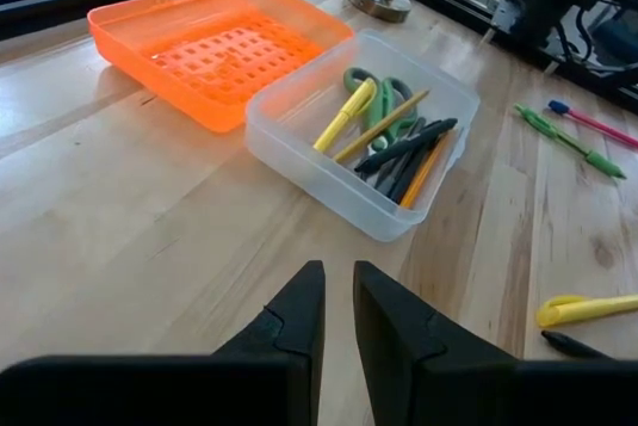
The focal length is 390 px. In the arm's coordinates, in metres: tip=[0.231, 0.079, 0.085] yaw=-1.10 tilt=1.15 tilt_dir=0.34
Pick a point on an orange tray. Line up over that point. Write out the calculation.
Orange tray: pixel (205, 48)
Where the gripper would land: (273, 398)
Error right in the picture ≈ -0.084 m
Error up in the picture ≈ 0.276 m
Picture right, in the arm's axes = (cos(yaw), sin(yaw)) = (cos(-1.10), sin(-1.10)) = (0.454, -0.891)
Picture up, in the arm's axes = (-sin(yaw), cos(yaw)) = (0.891, 0.454)
Move = error right × picture right + error up × picture up = -0.084 × (0.454, -0.891) + 0.276 × (0.891, 0.454) = (0.208, 0.200) m
New position = tip + move = (0.231, 0.079) + (0.208, 0.200) = (0.439, 0.279) m
Length of the move = √(0.208² + 0.200²) = 0.289 m
Lined up before moving (within 0.02 m)? 0.289 ≥ 0.02, so no
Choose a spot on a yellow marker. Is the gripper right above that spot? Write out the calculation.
Yellow marker: pixel (565, 308)
Where the gripper would land: (273, 398)
Error right in the picture ≈ 0.191 m
Error up in the picture ≈ 0.072 m
Picture right, in the arm's axes = (cos(yaw), sin(yaw)) = (cos(-1.10), sin(-1.10)) = (0.454, -0.891)
Picture up, in the arm's axes = (-sin(yaw), cos(yaw)) = (0.891, 0.454)
Move = error right × picture right + error up × picture up = 0.191 × (0.454, -0.891) + 0.072 × (0.891, 0.454) = (0.151, -0.137) m
New position = tip + move = (0.231, 0.079) + (0.151, -0.137) = (0.382, -0.058) m
Length of the move = √(0.151² + (-0.137)²) = 0.204 m
Lined up (within 0.02 m)? 0.204 ≥ 0.02, so no
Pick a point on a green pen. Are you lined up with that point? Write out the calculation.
Green pen: pixel (542, 125)
Where the gripper would land: (273, 398)
Error right in the picture ≈ 0.296 m
Error up in the picture ≈ 0.328 m
Picture right, in the arm's axes = (cos(yaw), sin(yaw)) = (cos(-1.10), sin(-1.10)) = (0.454, -0.891)
Picture up, in the arm's axes = (-sin(yaw), cos(yaw)) = (0.891, 0.454)
Move = error right × picture right + error up × picture up = 0.296 × (0.454, -0.891) + 0.328 × (0.891, 0.454) = (0.427, -0.115) m
New position = tip + move = (0.231, 0.079) + (0.427, -0.115) = (0.658, -0.036) m
Length of the move = √(0.427² + (-0.115)²) = 0.442 m
Lined up (within 0.02 m)? 0.442 ≥ 0.02, so no
